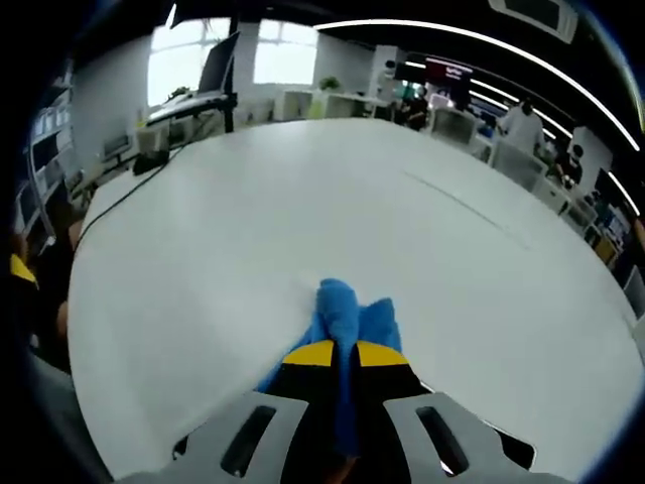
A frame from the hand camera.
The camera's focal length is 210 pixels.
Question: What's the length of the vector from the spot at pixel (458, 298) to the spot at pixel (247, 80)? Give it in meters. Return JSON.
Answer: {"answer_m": 5.22}

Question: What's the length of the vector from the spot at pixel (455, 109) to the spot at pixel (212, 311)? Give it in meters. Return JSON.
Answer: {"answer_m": 2.04}

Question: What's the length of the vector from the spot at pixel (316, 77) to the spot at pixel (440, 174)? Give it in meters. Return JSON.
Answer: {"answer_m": 5.60}

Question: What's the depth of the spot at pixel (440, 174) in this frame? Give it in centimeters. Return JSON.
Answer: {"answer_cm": 41}

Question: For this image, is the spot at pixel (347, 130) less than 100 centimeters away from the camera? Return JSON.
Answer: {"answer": true}

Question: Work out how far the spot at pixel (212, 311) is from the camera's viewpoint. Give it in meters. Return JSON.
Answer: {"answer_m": 0.14}

